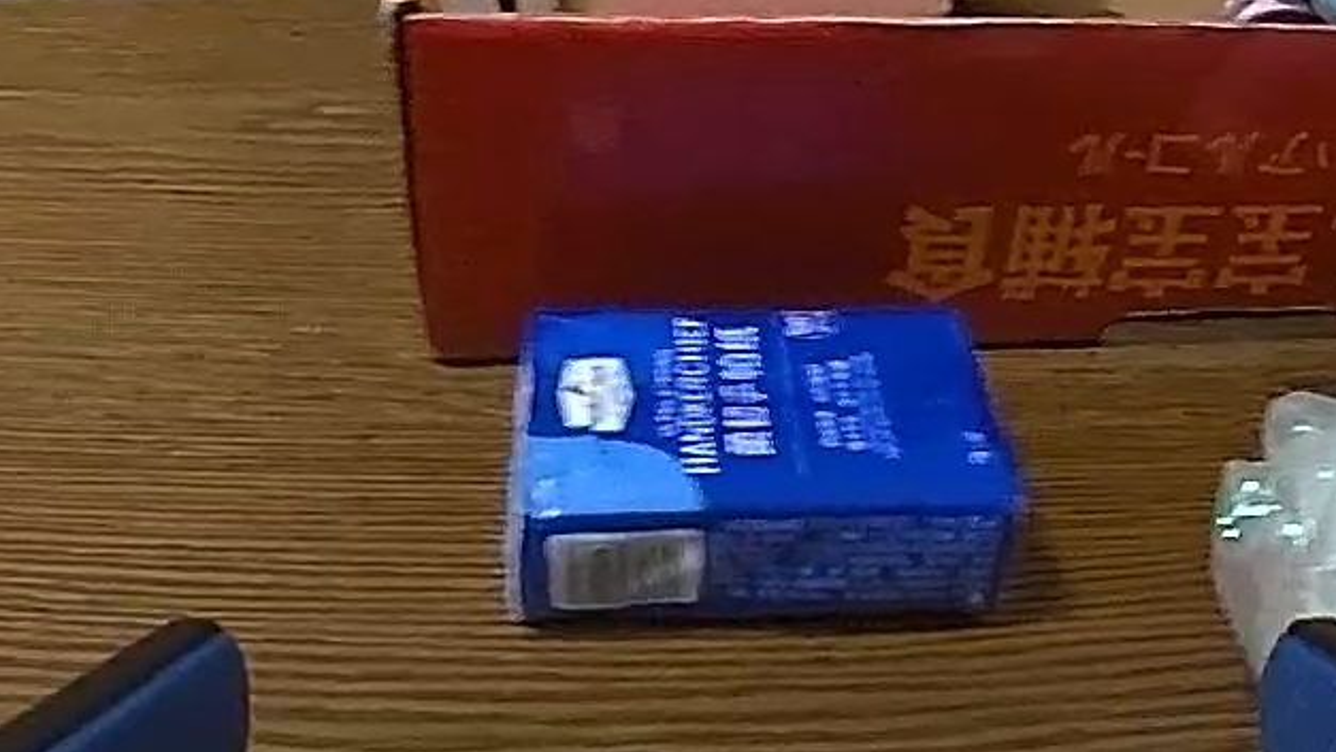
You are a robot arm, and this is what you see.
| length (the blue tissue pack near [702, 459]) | 2.9 in |
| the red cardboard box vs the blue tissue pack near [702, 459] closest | The blue tissue pack |
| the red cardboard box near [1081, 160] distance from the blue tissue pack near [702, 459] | 3.7 in |
